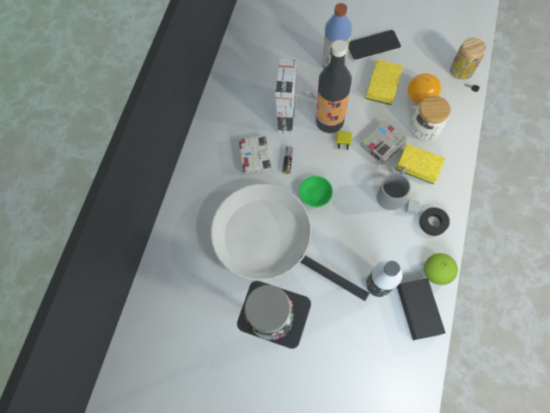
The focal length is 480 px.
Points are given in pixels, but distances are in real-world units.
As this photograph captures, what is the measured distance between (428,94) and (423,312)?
0.54 meters

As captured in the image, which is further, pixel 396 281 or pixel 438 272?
pixel 438 272

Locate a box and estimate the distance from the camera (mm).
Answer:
(285, 95), 1101 mm

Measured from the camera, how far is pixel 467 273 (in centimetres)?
192.9

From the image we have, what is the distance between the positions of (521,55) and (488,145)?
0.51 meters

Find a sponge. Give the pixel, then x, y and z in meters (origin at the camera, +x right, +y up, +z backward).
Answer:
[420,163], at (0.357, 0.105, -1.189)

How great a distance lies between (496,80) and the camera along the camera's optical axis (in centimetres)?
223.2

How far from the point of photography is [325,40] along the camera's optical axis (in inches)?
48.62

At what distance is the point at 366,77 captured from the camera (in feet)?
4.33

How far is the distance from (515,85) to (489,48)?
1023 mm

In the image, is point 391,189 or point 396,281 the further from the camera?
point 391,189

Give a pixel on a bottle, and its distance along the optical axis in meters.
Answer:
(336, 32), 1.183 meters

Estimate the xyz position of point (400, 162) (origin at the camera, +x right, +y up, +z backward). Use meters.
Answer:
(0.308, 0.109, -1.193)

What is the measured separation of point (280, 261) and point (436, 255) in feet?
1.17

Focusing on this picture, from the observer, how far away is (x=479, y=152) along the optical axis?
210.9 cm

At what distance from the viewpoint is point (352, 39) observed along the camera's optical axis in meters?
1.37

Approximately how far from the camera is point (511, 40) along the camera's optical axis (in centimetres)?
230.5

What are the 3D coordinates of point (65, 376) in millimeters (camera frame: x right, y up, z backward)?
(-411, -334, -919)

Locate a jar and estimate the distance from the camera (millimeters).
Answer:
(269, 312), 749 millimeters

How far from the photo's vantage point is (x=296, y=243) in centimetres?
116.0
